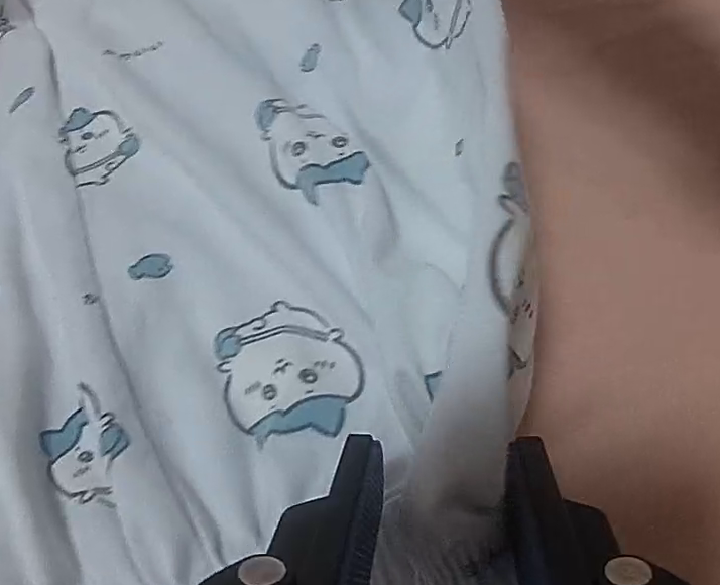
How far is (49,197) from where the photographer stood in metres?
0.181

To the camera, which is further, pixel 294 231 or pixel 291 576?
pixel 294 231

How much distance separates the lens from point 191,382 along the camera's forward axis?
0.158 meters

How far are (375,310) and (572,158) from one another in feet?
0.336

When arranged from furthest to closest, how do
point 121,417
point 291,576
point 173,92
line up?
point 173,92
point 121,417
point 291,576

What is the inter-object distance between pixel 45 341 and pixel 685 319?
20.0 centimetres

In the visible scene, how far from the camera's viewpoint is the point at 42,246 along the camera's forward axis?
6.86 inches

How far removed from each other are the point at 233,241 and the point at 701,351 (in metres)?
0.151

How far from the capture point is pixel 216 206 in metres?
0.175

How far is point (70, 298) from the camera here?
0.168 metres

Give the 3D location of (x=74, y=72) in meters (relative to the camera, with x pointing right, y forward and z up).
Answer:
(-0.107, 0.201, 0.079)

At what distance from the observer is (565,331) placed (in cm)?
18.7

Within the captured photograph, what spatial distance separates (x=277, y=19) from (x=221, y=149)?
0.057 meters

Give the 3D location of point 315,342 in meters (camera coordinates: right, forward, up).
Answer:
(-0.012, 0.159, -0.013)

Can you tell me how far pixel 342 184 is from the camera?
17.2cm

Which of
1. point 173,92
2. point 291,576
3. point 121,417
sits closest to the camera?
point 291,576

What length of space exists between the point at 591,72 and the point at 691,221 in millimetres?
73

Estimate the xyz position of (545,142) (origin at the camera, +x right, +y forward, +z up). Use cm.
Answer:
(6.6, 21.3, 5.4)

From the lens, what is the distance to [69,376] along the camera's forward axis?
159mm

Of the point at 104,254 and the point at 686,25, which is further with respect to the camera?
the point at 686,25

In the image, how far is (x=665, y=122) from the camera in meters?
0.214

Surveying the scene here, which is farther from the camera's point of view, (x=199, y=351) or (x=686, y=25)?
(x=686, y=25)

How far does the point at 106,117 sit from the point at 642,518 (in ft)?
0.699
